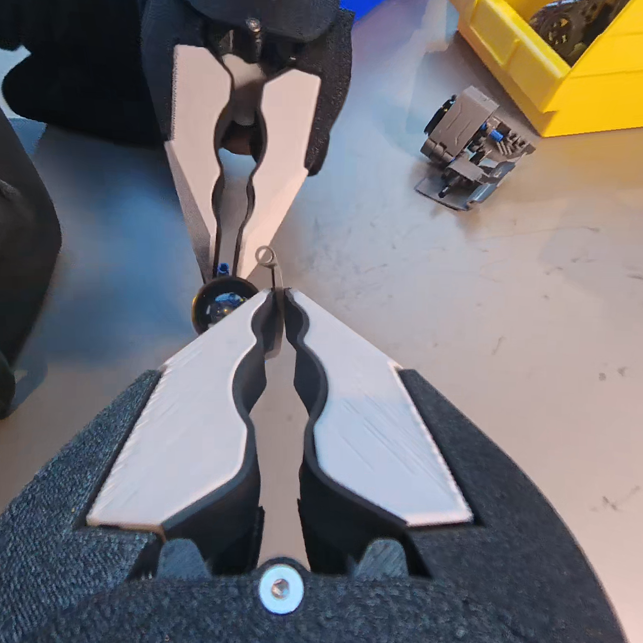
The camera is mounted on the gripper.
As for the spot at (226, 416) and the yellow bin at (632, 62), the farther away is the yellow bin at (632, 62).
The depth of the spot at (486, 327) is 24.3 centimeters.
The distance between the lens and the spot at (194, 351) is 9.8 centimeters.
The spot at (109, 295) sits 23.3 centimeters from the camera.
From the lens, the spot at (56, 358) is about 20.8 centimeters away.
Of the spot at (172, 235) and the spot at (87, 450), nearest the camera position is the spot at (87, 450).
